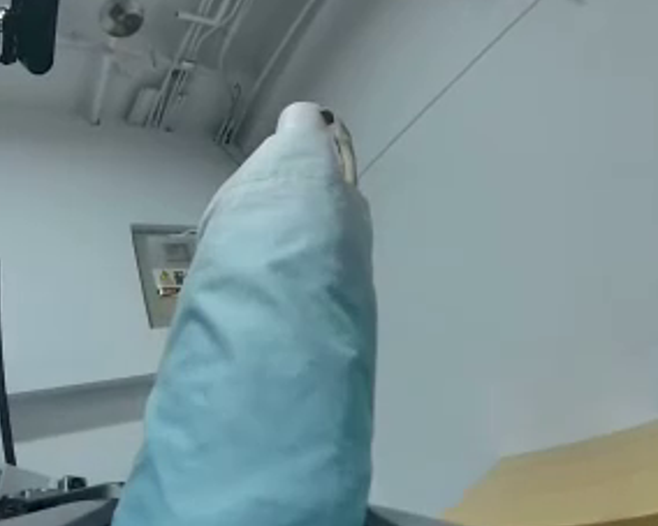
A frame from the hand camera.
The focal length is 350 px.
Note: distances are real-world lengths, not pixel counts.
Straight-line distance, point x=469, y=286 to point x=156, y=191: 1.58 meters.
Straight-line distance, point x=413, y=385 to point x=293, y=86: 1.81 meters.
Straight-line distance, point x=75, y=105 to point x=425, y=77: 1.85 meters.
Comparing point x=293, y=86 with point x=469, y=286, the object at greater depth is point x=293, y=86.
